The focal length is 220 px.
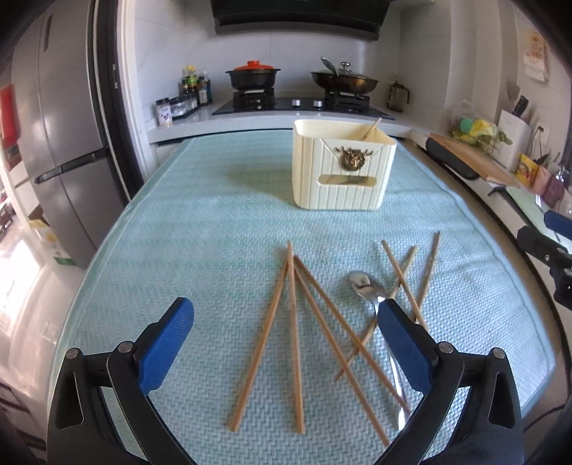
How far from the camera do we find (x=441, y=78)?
62.3cm

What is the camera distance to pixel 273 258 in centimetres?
29.2

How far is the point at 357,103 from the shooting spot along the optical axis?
0.842m

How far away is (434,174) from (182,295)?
68.2cm

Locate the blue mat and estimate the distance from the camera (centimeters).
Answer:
(200, 229), 33.6 centimeters

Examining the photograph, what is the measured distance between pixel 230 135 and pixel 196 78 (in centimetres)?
60.0

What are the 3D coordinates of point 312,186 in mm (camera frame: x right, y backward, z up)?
(45, -338, 79)

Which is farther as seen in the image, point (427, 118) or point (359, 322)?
point (427, 118)

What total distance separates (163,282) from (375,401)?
0.284 meters

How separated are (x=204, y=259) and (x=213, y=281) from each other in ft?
0.136

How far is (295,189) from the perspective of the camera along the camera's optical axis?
0.373m

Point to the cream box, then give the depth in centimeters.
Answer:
(341, 172), 32.0 centimeters

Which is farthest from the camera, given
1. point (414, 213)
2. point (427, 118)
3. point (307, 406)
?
point (427, 118)

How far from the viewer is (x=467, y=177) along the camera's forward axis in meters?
0.441

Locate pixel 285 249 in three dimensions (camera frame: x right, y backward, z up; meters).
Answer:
(0.002, -0.306, -0.017)

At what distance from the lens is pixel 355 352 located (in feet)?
0.626

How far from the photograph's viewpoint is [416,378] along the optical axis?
61 millimetres

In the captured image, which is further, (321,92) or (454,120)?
(321,92)

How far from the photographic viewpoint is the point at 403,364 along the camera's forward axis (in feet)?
0.240
